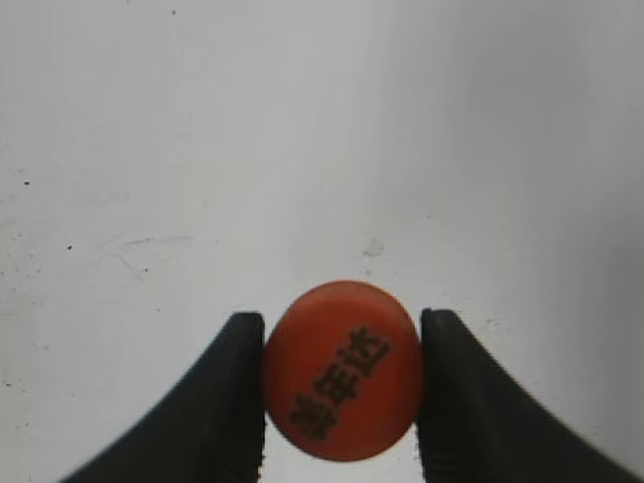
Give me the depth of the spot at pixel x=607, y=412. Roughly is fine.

232 mm

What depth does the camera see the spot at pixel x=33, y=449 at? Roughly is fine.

276 mm

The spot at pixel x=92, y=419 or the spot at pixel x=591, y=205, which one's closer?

The spot at pixel x=591, y=205

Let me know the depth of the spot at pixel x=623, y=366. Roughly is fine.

231 mm

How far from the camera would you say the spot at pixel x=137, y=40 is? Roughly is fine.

270 mm

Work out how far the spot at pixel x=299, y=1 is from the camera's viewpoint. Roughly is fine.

257 mm

